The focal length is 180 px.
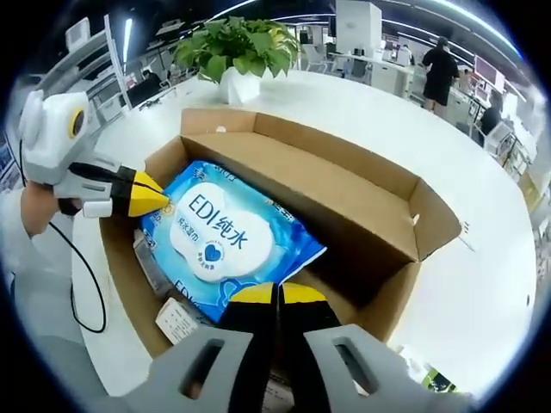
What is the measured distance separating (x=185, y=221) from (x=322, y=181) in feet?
0.438

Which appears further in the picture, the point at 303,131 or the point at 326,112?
the point at 326,112

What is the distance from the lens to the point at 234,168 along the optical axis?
16.9cm

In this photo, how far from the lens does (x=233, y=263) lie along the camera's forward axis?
0.429ft

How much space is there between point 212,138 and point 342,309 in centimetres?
25.4

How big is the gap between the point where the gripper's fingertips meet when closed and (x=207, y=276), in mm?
66

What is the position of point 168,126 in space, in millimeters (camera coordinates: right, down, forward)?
(-350, -248, 473)

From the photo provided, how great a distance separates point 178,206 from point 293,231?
0.118m

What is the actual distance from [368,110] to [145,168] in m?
0.542

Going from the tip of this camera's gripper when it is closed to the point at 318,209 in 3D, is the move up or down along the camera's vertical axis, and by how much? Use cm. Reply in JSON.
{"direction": "up", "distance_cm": 5.1}

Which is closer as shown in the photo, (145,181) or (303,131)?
(145,181)

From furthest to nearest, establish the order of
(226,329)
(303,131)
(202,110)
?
(303,131) > (202,110) > (226,329)

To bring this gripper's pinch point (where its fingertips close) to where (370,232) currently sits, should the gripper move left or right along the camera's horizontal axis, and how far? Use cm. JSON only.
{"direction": "right", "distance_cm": 4.9}

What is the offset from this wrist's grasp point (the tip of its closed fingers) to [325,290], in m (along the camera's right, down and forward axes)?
(0.036, 0.031, 0.034)

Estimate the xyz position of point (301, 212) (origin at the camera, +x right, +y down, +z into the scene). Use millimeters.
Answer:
(19, 6, 140)

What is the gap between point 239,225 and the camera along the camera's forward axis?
14.6 centimetres

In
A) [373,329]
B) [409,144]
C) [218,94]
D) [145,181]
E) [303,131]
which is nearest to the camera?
[373,329]

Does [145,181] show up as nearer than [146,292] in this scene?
No

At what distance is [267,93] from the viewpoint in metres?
0.546

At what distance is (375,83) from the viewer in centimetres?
201.0

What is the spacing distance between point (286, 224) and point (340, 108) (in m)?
0.435

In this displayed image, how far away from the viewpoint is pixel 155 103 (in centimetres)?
79.5

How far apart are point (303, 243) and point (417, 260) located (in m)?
0.083

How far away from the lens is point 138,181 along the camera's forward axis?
0.145 m

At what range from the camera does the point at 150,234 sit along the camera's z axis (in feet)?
0.507

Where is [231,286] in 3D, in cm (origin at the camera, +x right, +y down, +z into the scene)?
(-3.4, 6.2, 12.4)

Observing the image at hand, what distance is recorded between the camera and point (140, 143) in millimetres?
439
